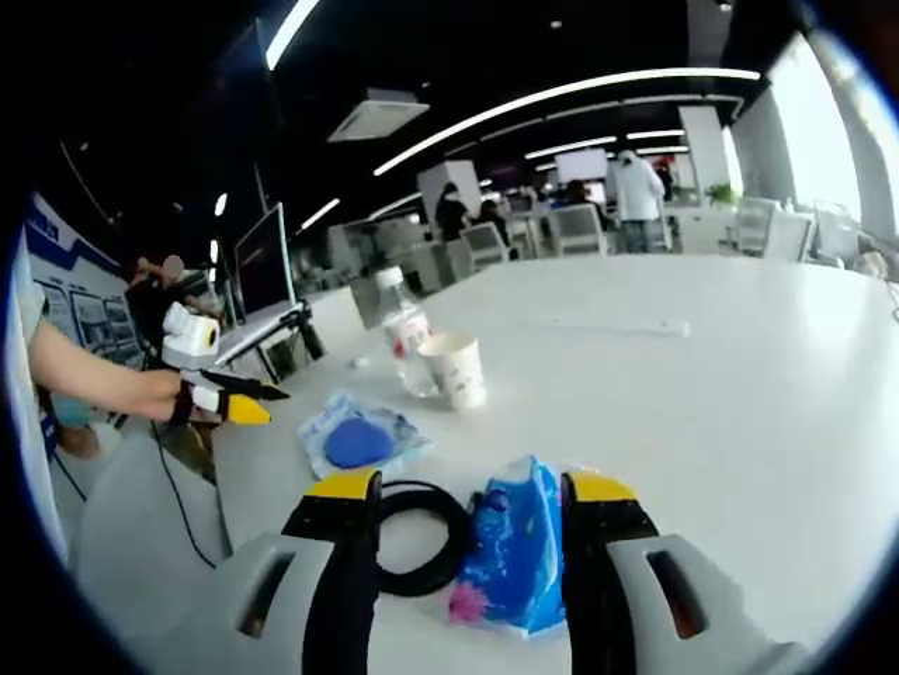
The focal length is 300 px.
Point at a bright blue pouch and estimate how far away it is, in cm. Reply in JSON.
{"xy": [507, 589], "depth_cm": 13.0}
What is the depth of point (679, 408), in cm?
24.3
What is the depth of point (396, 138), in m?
3.740
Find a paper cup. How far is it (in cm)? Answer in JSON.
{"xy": [451, 355], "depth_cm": 31.9}
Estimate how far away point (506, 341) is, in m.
0.503
